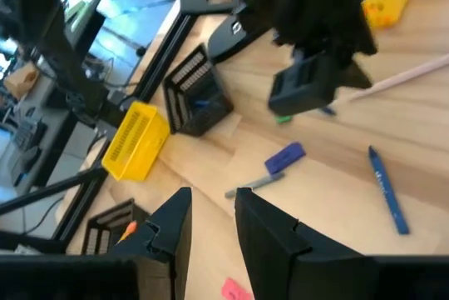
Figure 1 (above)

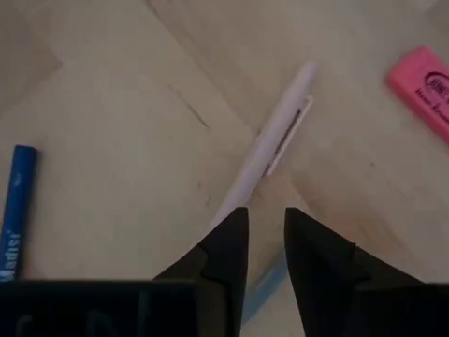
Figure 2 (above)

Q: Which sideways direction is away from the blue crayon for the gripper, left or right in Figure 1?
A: left
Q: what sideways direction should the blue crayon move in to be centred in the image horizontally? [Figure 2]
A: right
